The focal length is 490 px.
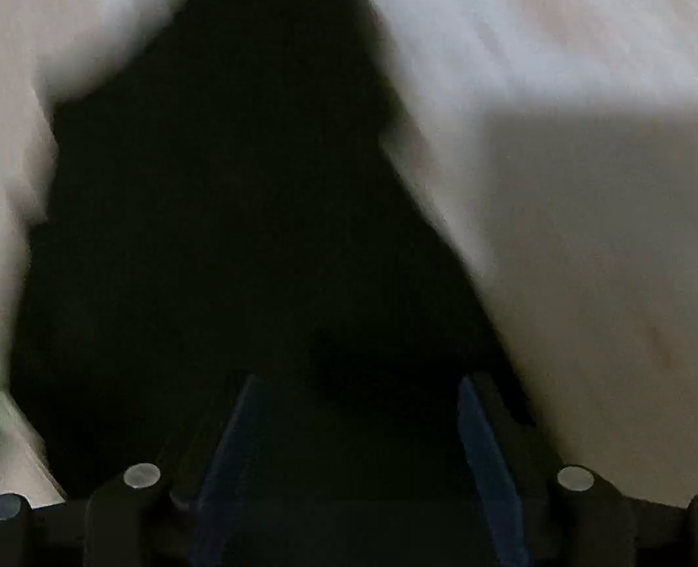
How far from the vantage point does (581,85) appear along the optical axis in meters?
0.124

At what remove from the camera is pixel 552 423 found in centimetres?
14.4

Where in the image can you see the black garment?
[225,195]

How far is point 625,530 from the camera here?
5.1cm

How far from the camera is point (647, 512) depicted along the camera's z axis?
5.8 centimetres

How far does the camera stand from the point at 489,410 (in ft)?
0.298

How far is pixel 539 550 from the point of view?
54 mm

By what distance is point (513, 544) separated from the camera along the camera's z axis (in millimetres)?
58

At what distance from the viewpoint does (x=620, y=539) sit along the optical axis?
0.050 meters
